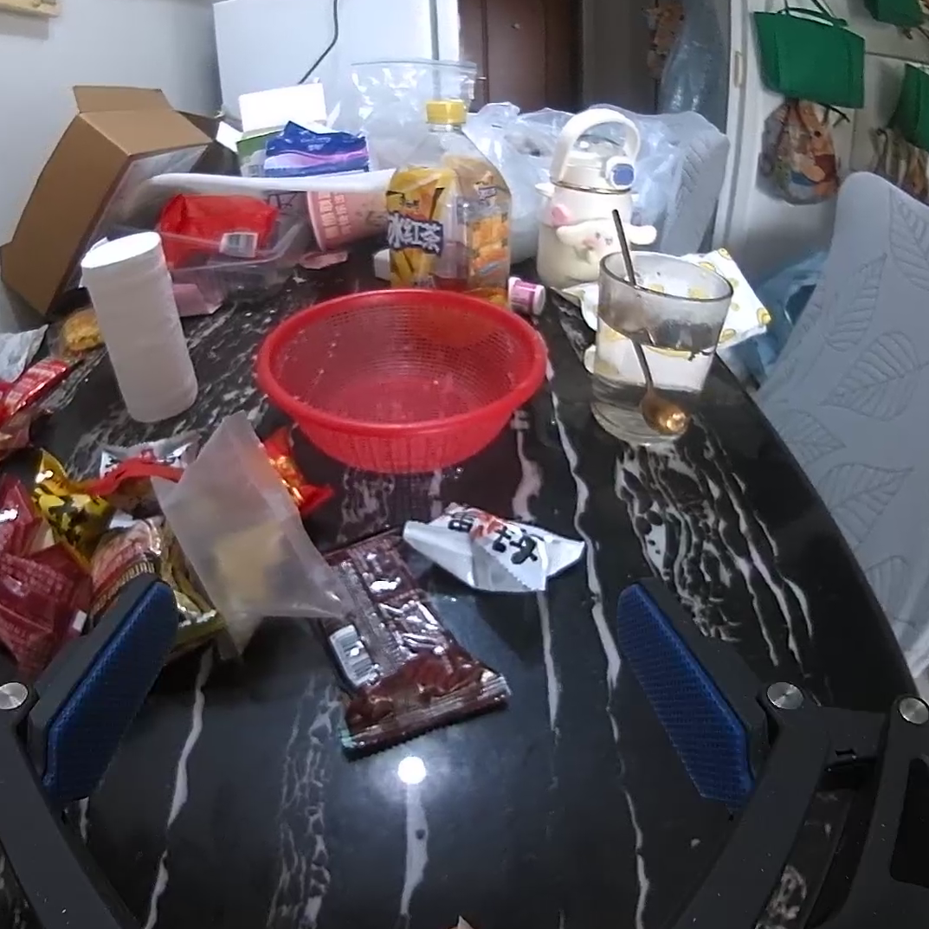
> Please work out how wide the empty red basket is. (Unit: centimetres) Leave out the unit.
16.1
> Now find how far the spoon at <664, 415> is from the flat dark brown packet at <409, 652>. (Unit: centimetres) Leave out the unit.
22.1
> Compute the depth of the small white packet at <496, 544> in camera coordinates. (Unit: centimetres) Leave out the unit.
23.6
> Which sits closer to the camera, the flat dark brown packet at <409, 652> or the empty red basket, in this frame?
flat dark brown packet
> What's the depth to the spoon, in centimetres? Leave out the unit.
30.9
